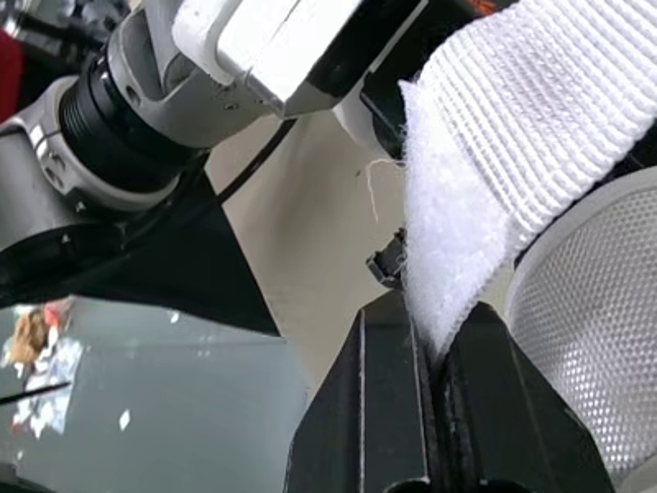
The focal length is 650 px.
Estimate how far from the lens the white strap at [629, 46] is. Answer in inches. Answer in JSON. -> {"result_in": 2.5}
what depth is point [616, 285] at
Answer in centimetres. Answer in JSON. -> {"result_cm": 11.0}
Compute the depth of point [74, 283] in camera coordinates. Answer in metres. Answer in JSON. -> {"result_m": 0.303}
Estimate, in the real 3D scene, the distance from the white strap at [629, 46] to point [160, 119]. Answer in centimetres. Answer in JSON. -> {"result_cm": 20.6}
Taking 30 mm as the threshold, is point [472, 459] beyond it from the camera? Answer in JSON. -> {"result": true}
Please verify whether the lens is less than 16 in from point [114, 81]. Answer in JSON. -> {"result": true}
